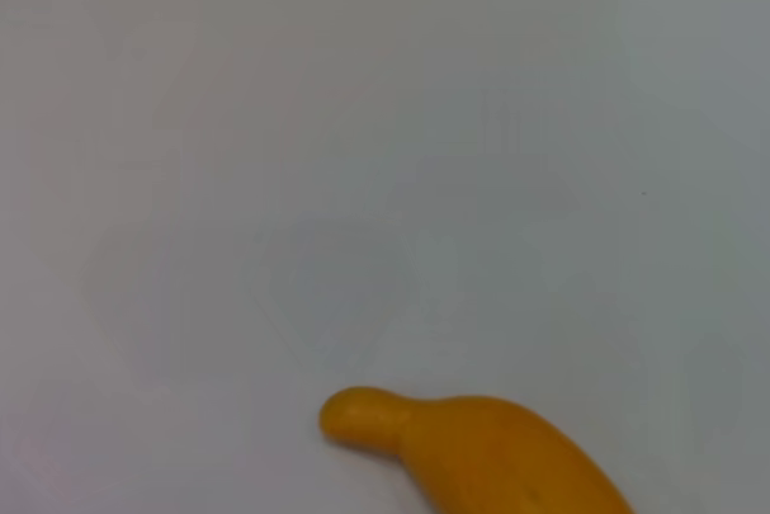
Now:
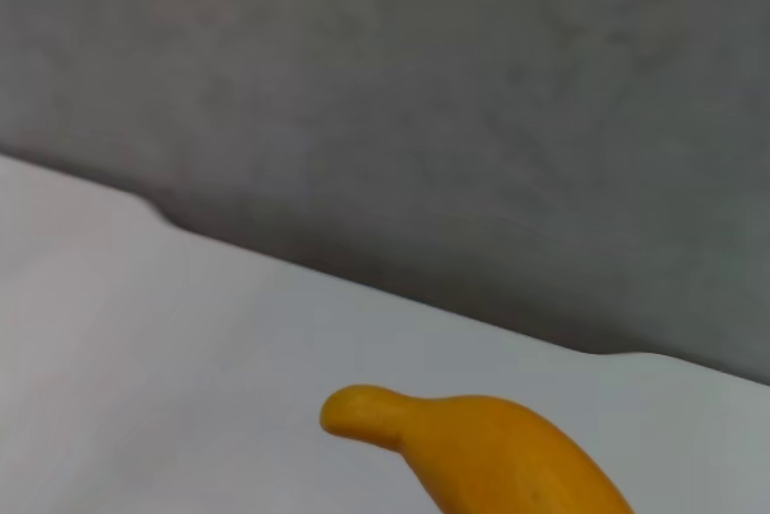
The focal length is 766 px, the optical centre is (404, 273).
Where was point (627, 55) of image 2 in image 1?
out of view
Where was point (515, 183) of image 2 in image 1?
out of view
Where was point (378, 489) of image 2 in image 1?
[135, 160]
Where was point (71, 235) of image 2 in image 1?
out of view
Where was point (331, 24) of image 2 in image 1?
out of view
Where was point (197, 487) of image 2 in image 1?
out of view
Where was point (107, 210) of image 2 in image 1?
out of view
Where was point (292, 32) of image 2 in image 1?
out of view
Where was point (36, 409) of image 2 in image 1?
out of view
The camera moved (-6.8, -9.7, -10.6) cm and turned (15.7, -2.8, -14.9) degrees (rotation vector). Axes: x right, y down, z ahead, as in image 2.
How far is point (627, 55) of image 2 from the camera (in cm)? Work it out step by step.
In image 1: out of view, so can't triangulate
Depth ≈ 42.6 cm
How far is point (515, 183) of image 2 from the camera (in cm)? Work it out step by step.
In image 1: out of view, so can't triangulate
Depth ≈ 50.2 cm
